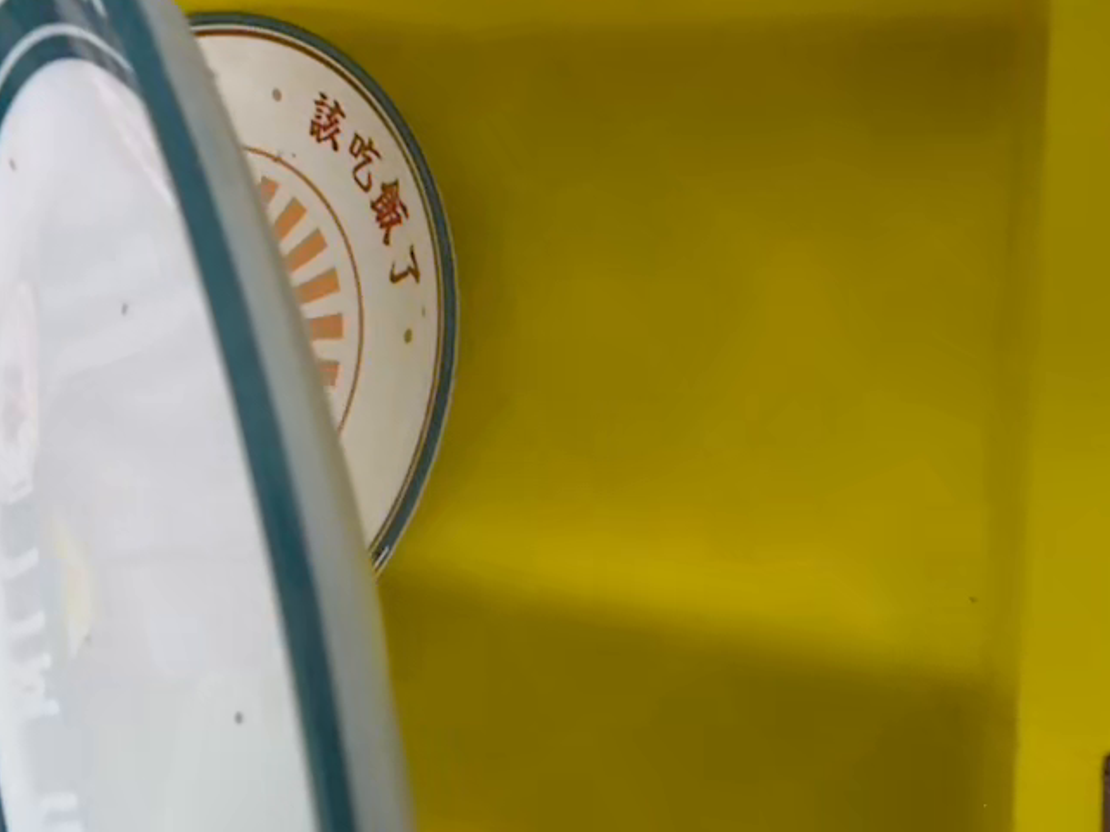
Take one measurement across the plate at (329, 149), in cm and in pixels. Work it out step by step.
Physical size ≈ 13.6 cm
Edges: (284, 24), (433, 459)
Apparent size = √((433 − 284)² + (459 − 24)²) = 460 px
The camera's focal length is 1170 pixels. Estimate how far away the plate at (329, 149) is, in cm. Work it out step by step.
Distance from the camera = focal length × physical size ÷ apparent size = 1170 × 13.6 ÷ 460 = 34.6 cm
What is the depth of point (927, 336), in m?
0.288
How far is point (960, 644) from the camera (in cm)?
26.9
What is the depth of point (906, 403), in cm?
28.7
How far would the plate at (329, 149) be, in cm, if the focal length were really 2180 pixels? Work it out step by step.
Distance from the camera = focal length × physical size ÷ apparent size = 2180 × 13.6 ÷ 460 = 64.5 cm
